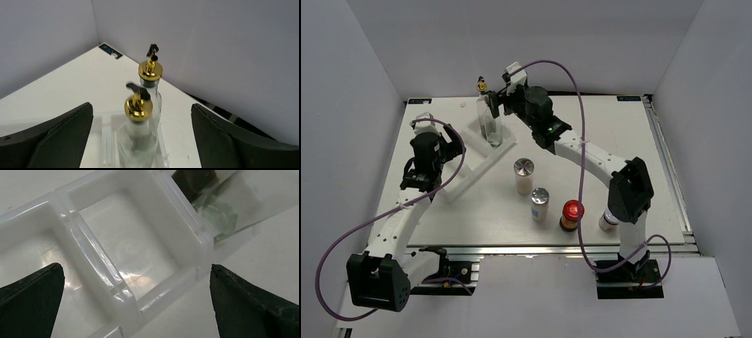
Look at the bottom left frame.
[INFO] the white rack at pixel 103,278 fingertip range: 128 mm
